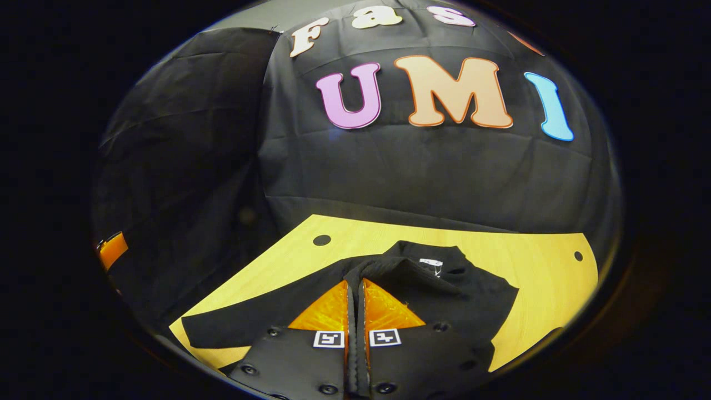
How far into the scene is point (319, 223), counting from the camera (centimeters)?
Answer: 66.1 centimeters
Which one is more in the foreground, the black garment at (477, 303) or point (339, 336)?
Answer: Point (339, 336)
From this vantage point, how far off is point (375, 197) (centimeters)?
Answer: 75.4 centimeters
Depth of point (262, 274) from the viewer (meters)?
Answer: 0.413 meters
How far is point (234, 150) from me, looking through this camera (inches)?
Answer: 28.8 inches
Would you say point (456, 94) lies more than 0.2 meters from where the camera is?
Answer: Yes
